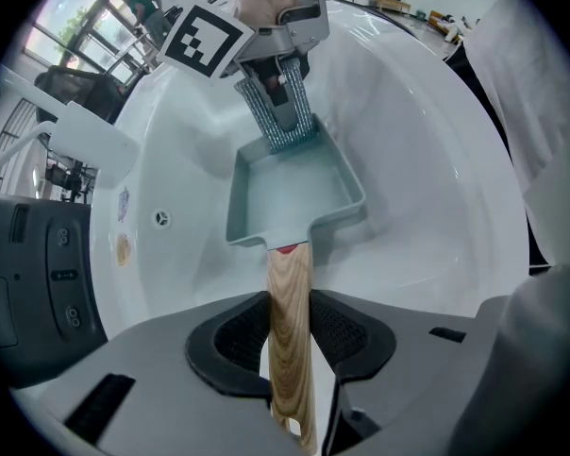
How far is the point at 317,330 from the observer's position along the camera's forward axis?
3.72 inches

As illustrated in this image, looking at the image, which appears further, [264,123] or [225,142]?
[225,142]

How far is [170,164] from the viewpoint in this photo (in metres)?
0.163

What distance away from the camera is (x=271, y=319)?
0.108m

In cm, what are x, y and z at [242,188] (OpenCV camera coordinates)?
(-7.1, -6.5, 22.5)

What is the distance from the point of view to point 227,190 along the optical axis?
25.3cm

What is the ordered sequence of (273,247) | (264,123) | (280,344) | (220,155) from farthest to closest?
(220,155)
(264,123)
(273,247)
(280,344)

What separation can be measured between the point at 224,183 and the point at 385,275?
287mm

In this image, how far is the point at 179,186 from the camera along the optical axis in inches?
6.97

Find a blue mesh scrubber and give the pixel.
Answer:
(303, 98)

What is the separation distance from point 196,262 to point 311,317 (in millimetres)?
167

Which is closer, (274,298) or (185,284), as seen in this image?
(274,298)

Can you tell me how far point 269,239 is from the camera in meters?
0.144

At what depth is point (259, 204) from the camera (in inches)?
8.30

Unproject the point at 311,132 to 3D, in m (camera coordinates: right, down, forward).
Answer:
(0.044, -0.154, 0.202)

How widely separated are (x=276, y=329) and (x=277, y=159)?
242 mm

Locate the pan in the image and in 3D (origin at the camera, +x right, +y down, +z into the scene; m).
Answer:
(296,197), at (0.016, -0.040, 0.188)

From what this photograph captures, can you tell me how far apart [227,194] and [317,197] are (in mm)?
168

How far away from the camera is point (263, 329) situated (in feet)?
0.325
